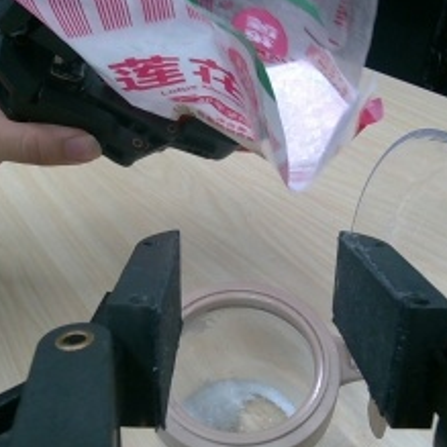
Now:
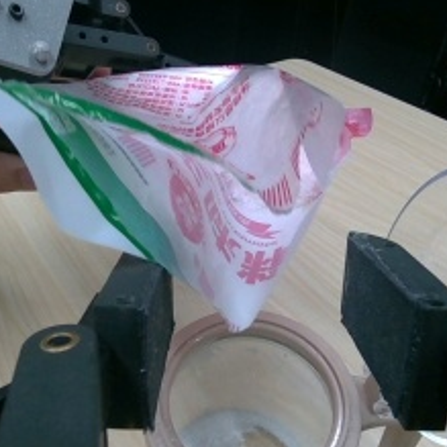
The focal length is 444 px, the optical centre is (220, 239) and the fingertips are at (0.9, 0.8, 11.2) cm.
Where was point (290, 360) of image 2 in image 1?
[279, 327]
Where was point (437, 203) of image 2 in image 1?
[402, 165]
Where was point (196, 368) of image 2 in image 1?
[193, 340]
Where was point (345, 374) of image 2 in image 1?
[326, 335]
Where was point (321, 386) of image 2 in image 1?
[305, 348]
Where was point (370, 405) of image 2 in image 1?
[348, 361]
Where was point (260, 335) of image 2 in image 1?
[249, 305]
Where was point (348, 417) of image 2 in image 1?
[327, 372]
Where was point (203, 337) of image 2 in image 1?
[195, 308]
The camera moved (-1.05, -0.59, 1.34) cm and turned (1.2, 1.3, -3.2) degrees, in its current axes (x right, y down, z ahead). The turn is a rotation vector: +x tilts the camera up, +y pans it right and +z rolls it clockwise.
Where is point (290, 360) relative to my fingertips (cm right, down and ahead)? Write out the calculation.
In image 1: (279, 327)
Lens distortion: small
Without the rotation = (279, 327) rotated by (-1.2, -1.3, 3.2) degrees = (264, 339)
Disparity in x = 264 - 290 = -26 px
Pixels from centre = 264 - 220 = 44 px
Depth = (focal length * move right - pixels from centre * move ahead) / disparity = (444 * (-1.05) - 44 * 1.34) / (-26) = (-466.2 - 58.96) / (-26) = -525.16 / (-26) = 20.2 cm
Right of the camera = (x - centre x) * depth / focal length = (290 - 220) * 20.2 / 444 = 3.2 cm
Down from the camera = (y - centre y) * depth / focal length = (360 - 239) * 20.2 / 444 = 5.5 cm
From the fingertips = (right, down, depth) - fingertips = (3.2, 5.5, 20.2) - (0.9, 0.8, 11.2) = (2.3, 4.7, 9.0) cm
Would closing now pinch that exact spot? no
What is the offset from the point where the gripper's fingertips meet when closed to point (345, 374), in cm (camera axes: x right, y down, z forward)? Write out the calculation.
In image 1: (326, 335)
Lens distortion: small
Without the rotation = (326, 335) rotated by (-1.2, -1.3, 3.2) degrees = (310, 350)
Disparity in x = 310 - 345 = -35 px
Pixels from centre = 310 - 220 = 90 px
Depth = (focal length * move right - pixels from centre * move ahead) / disparity = (444 * (-1.05) - 90 * 1.34) / (-35) = (-466.2 - 120.6) / (-35) = -586.8 / (-35) = 16.8 cm
Right of the camera = (x - centre x) * depth / focal length = (345 - 220) * 16.8 / 444 = 4.7 cm
Down from the camera = (y - centre y) * depth / focal length = (374 - 239) * 16.8 / 444 = 5.1 cm
From the fingertips = (right, down, depth) - fingertips = (4.7, 5.1, 16.8) - (0.9, 0.8, 11.2) = (3.8, 4.3, 5.6) cm
Would closing now pinch that exact spot? no
